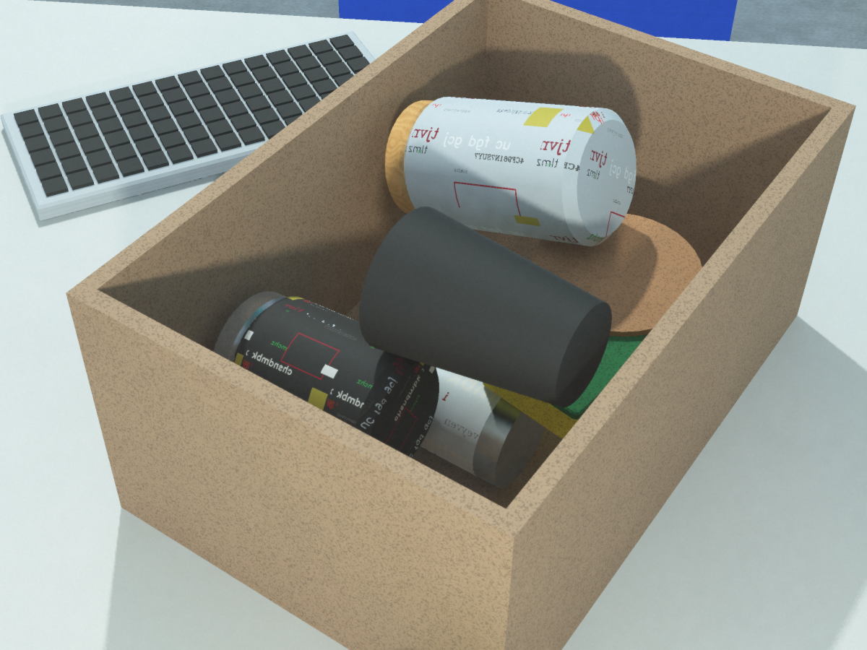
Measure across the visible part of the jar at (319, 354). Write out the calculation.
Real span ~ 12.6 cm
Endpoints: (236, 310), (434, 416)
Span in the image = sqrt((434 - 236)**2 + (416 - 310)**2) = 225 px
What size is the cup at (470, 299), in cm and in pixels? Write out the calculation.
Real span ~ 12.5 cm
Endpoints: (370, 266), (606, 345)
Span in the image = sqrt((606 - 370)**2 + (345 - 266)**2) = 249 px
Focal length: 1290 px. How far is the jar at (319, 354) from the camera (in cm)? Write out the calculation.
Distance = focal length * real span / span in the image = 1290 * 12.6 / 225 = 72.2 cm
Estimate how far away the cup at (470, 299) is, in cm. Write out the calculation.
Distance = focal length * real span / span in the image = 1290 * 12.5 / 249 = 64.8 cm
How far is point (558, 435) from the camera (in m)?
0.710
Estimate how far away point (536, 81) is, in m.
0.874
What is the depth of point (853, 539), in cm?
74.1
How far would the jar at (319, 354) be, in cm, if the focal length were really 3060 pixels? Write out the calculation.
Distance = focal length * real span / span in the image = 3060 * 12.6 / 225 = 171.4 cm
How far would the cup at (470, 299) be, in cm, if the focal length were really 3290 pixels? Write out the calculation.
Distance = focal length * real span / span in the image = 3290 * 12.5 / 249 = 165.2 cm
